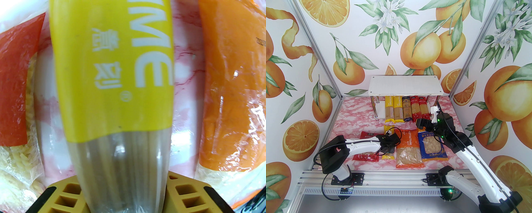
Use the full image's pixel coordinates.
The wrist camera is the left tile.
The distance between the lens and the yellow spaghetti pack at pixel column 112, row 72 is 4.3 cm.
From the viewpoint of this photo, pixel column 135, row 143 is 4.8 cm away.
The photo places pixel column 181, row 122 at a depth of 9.6 cm.
